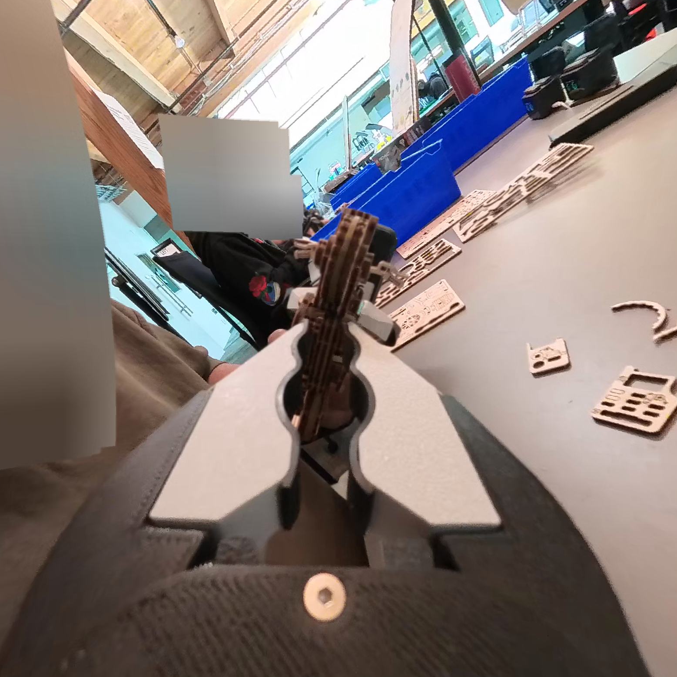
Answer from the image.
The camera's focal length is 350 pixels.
Depth comparison between point x=246, y=531 and point x=150, y=14: which is farther? Answer: point x=150, y=14
Depth order question: does point x=532, y=8 come after point x=325, y=601 going away from the camera? Answer: Yep.
Next, the distance between point x=502, y=186 and point x=150, y=14. Give it in inches. Round it. Digits only. Answer: 200
Compute the depth of point x=502, y=186 in camera coordinates. Give it in inches. Round it. Digits only. Answer: 23
From the camera, how far is point x=426, y=493? Give it in inches. Round it. Digits only. Answer: 3
I'd like the distance from the camera to point x=423, y=70. Give it in inches. Round it. Digits only. Answer: 189
What distance is there between point x=423, y=70 and point x=426, y=493? Give it in inches. Round it. Digits only. Answer: 236
Estimate how far point x=532, y=8 lies from point x=325, y=601 in the physical scene. Give it in inches. Round it. Digits only. Answer: 136
